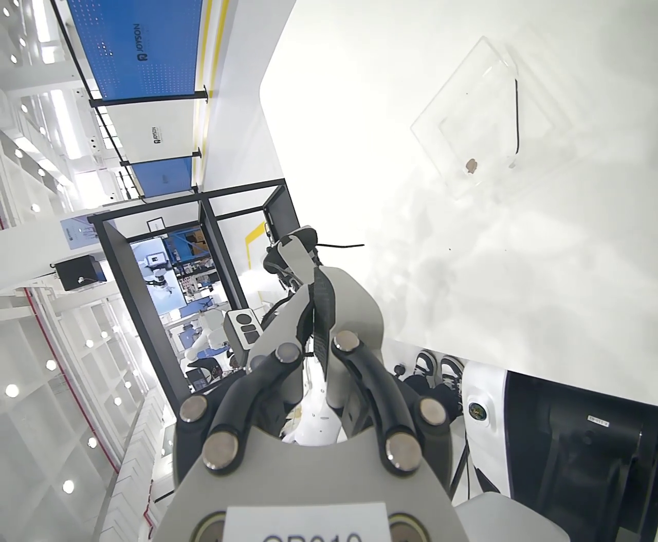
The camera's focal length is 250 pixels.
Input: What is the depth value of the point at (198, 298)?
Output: 426 centimetres
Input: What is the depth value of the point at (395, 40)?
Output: 27 centimetres
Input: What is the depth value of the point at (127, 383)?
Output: 473 centimetres
